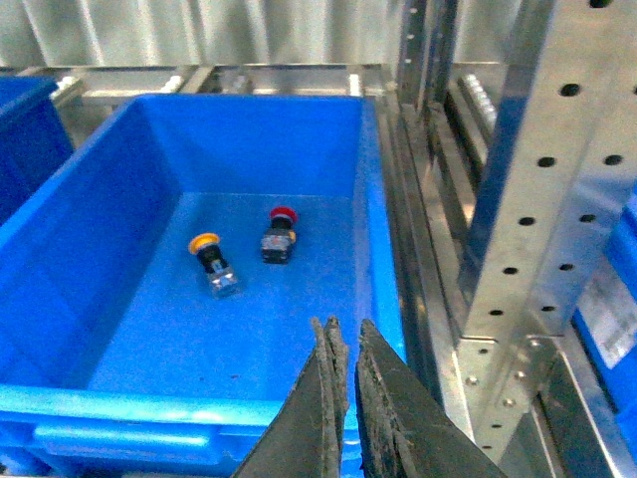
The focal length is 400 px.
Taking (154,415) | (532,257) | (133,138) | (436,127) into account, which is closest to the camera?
(154,415)

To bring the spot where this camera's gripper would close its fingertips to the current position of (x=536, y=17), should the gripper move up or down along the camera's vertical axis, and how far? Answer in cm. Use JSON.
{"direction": "up", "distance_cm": 15.3}

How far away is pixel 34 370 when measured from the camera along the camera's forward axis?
35.8 centimetres

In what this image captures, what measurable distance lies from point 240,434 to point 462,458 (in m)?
0.209

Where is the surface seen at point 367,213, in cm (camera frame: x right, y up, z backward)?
(4.3, 2.6, -34.6)

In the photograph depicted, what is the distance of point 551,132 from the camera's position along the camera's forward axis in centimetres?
25.0

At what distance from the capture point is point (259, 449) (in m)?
0.062

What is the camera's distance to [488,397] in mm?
435

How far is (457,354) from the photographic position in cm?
39.0

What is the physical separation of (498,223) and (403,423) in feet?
0.852

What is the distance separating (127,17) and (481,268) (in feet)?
3.577

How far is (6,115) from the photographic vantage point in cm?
54.8

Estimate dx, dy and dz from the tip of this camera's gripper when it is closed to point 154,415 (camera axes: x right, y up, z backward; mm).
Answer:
(-100, -74, -120)

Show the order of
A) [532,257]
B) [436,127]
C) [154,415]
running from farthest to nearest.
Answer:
[436,127]
[532,257]
[154,415]

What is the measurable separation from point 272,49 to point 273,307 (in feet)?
2.619

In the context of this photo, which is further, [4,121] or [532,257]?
[4,121]

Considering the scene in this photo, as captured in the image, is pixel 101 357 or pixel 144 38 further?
pixel 144 38

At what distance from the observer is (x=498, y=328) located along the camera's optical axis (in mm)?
367

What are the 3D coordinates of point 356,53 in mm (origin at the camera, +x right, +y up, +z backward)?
(99, 496, -1027)

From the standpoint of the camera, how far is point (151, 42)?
3.358ft

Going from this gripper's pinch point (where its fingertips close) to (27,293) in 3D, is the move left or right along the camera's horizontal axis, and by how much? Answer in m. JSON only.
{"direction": "left", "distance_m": 0.269}

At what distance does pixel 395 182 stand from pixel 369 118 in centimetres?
21.0

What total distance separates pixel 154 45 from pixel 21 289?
0.896 metres

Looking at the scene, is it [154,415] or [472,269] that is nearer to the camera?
[154,415]

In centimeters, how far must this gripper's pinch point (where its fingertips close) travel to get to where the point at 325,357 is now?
2.0

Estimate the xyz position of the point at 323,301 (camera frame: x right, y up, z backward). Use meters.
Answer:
(0.006, -0.071, -0.491)

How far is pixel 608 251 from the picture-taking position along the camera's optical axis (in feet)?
1.083
